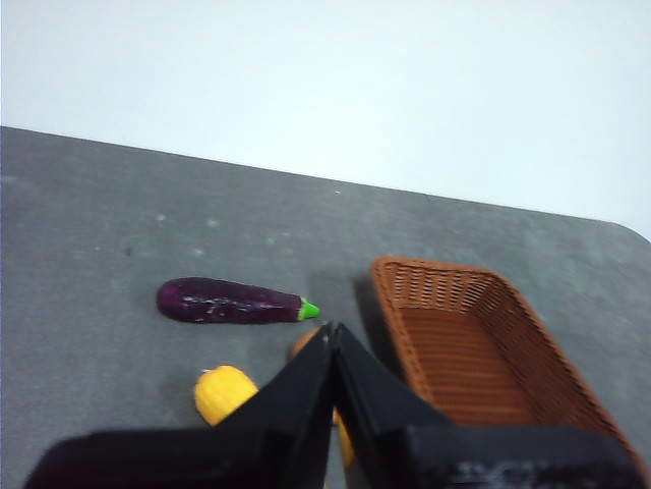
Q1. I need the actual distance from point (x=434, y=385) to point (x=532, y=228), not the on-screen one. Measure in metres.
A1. 0.558 m

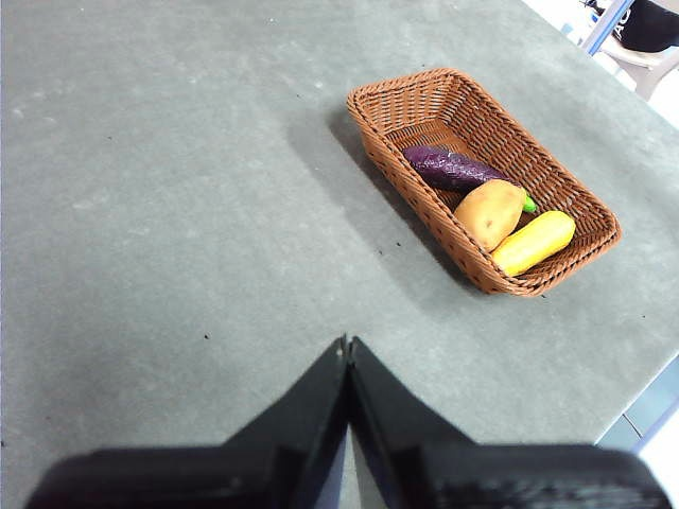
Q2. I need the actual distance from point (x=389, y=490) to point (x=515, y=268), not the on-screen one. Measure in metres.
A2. 0.432 m

